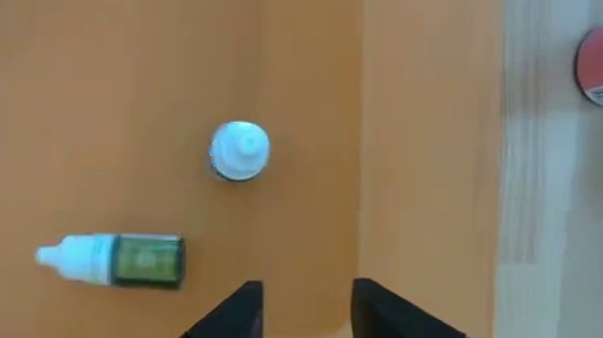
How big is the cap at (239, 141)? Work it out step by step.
Physical size ≈ 1.7 cm
Edges: (239, 121), (239, 179)
Size in pixels = 179 − 121 = 58 px
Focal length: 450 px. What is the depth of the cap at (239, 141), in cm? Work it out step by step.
Depth = focal length × physical size ÷ size in pixels = 450 × 1.7 ÷ 58 = 13.2 cm
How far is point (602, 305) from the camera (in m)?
0.200
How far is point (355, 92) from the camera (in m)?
0.174
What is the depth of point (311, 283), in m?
0.174
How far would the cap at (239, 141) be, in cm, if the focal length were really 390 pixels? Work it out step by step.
Depth = focal length × physical size ÷ size in pixels = 390 × 1.7 ÷ 58 = 11.4 cm
